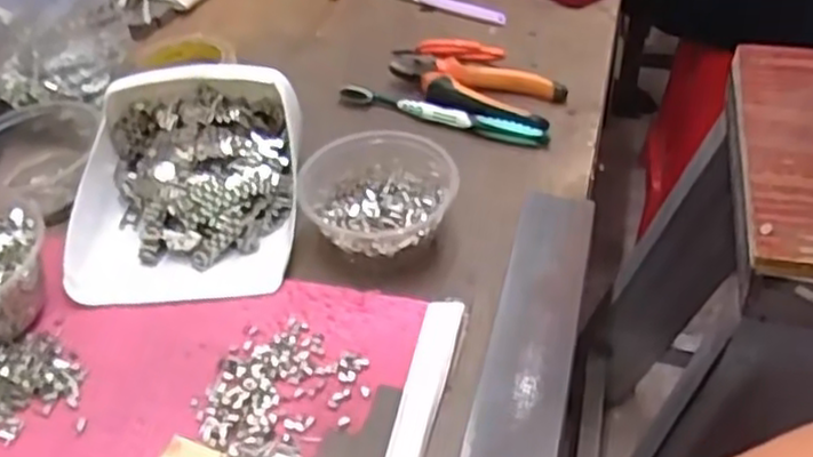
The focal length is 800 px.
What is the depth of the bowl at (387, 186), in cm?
55.4
